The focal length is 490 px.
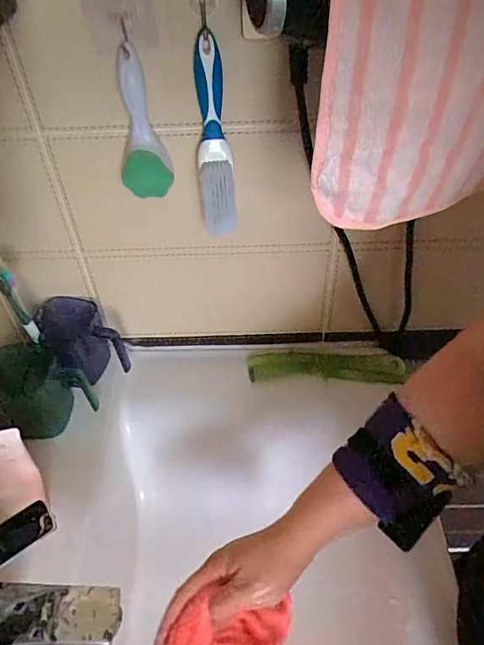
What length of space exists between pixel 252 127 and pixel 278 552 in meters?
0.387

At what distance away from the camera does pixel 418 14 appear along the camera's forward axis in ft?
0.805

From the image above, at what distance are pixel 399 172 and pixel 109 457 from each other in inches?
19.31

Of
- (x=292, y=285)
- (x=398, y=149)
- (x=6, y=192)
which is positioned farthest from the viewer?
(x=292, y=285)

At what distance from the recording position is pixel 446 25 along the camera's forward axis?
249 millimetres

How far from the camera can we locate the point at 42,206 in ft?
1.767

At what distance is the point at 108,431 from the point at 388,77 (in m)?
0.515

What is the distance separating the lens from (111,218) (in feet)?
1.815

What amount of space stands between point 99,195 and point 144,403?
26.9 cm

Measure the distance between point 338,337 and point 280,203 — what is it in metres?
0.246

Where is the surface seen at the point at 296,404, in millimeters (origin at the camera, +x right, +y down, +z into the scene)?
(72, 109, 655)

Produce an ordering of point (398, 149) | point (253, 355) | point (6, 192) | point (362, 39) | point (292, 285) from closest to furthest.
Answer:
point (362, 39) < point (398, 149) < point (6, 192) < point (292, 285) < point (253, 355)

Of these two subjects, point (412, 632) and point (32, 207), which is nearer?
point (412, 632)

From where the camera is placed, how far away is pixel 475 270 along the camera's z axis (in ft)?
1.919

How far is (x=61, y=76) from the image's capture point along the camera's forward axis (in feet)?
1.433

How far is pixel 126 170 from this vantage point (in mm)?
475

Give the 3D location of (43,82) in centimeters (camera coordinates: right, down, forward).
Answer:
(-18.3, -22.2, 44.0)

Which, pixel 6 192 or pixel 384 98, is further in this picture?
pixel 6 192

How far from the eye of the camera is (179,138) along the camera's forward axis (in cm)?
47.5

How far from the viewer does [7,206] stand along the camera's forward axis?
1.754ft

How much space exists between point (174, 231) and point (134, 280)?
9.1 cm

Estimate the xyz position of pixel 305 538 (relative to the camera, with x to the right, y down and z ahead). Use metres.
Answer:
(0.055, 0.185, 0.430)
